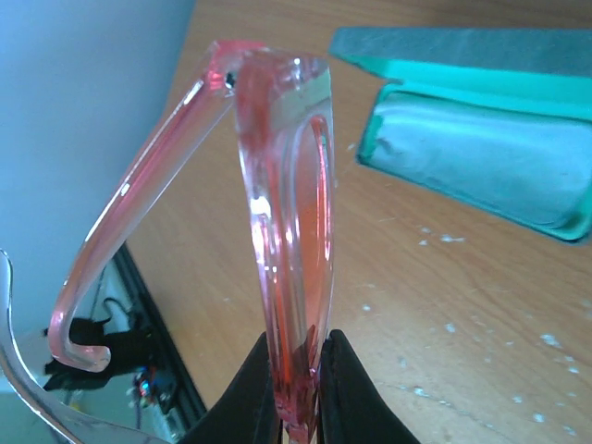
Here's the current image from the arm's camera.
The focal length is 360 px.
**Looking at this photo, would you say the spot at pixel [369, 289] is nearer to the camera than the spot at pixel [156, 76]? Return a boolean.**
True

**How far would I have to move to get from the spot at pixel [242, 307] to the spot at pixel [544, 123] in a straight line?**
About 325 millimetres.

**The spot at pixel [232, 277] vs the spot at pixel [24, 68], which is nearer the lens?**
The spot at pixel [232, 277] is nearer.

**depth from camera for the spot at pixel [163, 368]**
Roughly 518 millimetres from the viewpoint.

